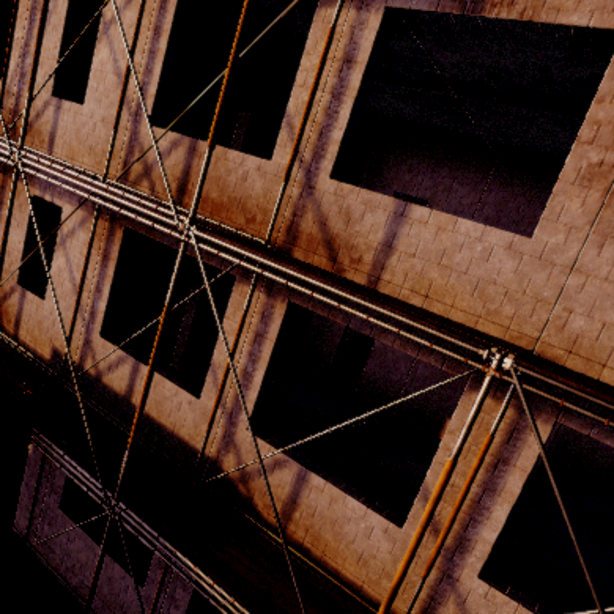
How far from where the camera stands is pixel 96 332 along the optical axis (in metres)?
10.1

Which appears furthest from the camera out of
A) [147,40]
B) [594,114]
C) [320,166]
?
[147,40]

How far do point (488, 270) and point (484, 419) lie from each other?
180 centimetres

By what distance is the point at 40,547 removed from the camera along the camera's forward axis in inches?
430

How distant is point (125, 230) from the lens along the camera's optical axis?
9.81m

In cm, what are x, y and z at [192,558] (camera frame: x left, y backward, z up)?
(150, -628, -332)

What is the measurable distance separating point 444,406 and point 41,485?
10462 mm

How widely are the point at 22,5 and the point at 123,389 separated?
8.52 m

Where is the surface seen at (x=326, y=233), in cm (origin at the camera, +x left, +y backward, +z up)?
(-29, -736, 98)

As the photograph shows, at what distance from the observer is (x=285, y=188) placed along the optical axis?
7.53m

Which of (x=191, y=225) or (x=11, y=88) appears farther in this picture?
(x=11, y=88)

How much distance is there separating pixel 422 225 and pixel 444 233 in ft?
1.04

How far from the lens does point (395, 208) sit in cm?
680

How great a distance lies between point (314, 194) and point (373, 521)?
4.71 metres

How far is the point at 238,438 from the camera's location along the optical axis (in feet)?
26.2

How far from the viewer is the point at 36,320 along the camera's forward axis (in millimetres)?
11242

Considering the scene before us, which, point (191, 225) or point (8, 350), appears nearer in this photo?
point (191, 225)

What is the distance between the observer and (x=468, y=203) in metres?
14.3

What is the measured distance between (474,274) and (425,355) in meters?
1.15

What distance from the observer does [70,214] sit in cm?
1039

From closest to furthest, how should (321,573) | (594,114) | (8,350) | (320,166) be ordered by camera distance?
(594,114) < (321,573) < (320,166) < (8,350)

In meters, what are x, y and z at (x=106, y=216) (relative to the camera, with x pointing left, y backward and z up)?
(3.80, -10.07, 1.63)

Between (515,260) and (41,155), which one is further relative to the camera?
(41,155)
